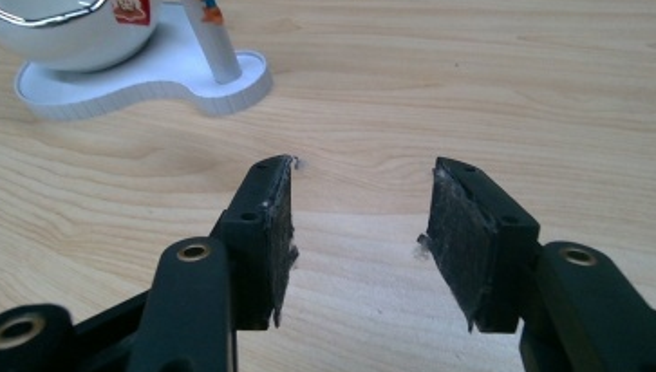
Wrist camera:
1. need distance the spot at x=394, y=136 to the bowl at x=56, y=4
Approximately 31.3 cm.
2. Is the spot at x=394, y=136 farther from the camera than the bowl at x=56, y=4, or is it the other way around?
The bowl at x=56, y=4 is deeper.
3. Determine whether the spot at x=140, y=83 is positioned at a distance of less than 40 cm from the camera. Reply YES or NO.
YES
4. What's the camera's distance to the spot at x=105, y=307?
Looks like 18.8 cm.
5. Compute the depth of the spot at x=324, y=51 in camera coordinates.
30.2 cm.
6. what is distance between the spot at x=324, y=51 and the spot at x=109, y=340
Approximately 27.3 cm.
